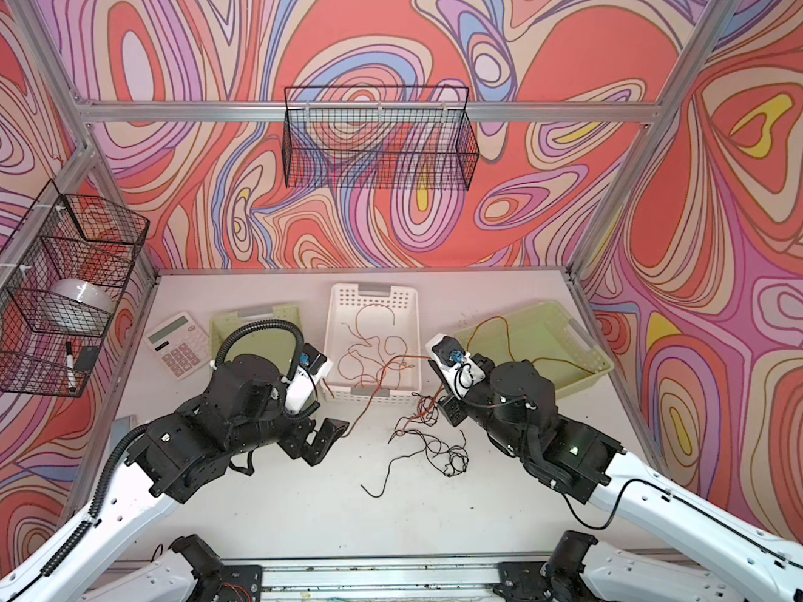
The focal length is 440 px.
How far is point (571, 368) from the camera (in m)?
1.037
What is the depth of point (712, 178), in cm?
82.2
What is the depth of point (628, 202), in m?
1.072
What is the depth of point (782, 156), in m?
0.682
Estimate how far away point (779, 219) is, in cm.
69.0
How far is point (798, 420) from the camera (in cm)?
65.8
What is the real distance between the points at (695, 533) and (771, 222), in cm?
54.8
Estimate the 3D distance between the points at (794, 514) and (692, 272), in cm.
42.9
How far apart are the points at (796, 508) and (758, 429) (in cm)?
11.7
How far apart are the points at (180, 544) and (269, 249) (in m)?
0.771
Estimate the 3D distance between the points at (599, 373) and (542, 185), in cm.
47.0
